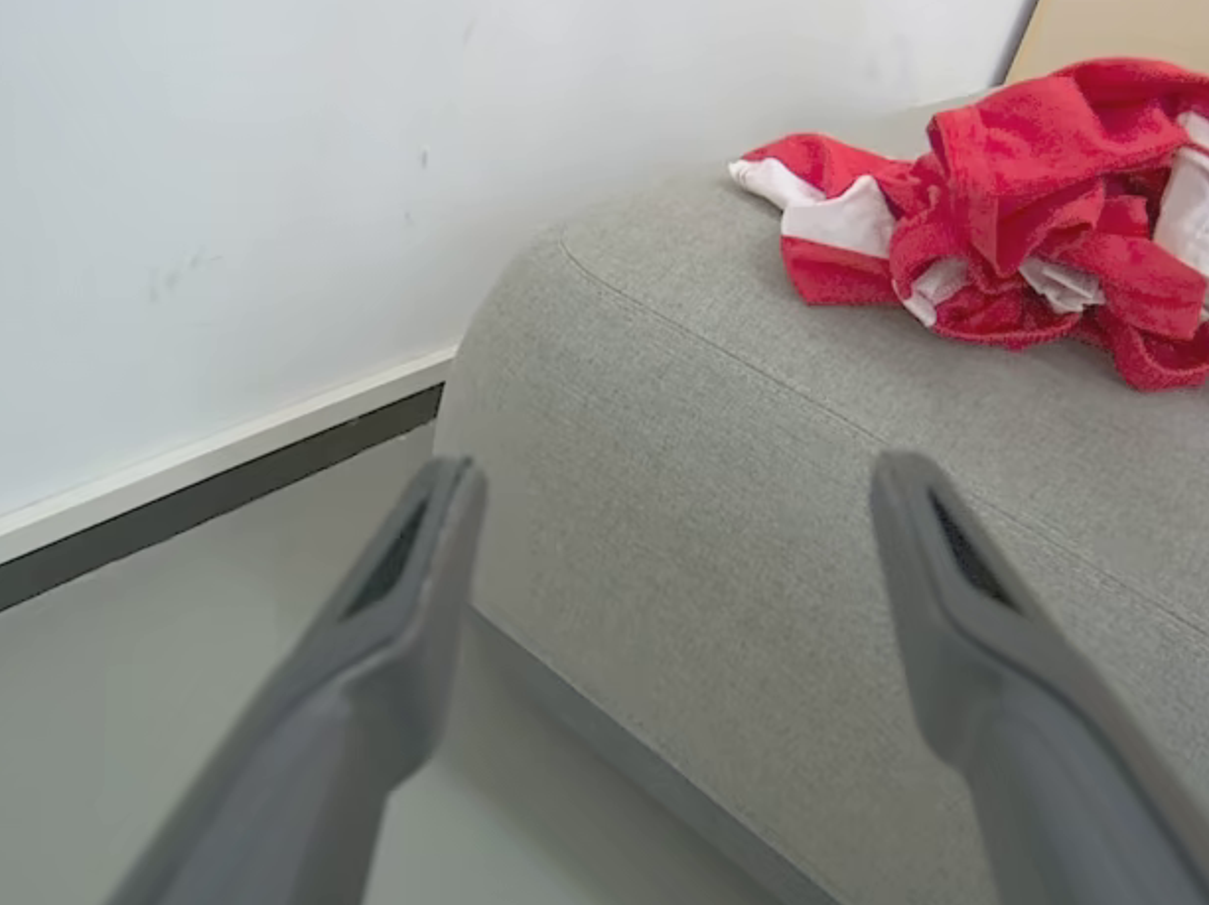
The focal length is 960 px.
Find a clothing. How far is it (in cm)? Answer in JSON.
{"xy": [1103, 219], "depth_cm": 40.6}
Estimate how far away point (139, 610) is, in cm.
64.3
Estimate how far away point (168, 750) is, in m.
0.567
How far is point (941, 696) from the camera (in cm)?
8.6
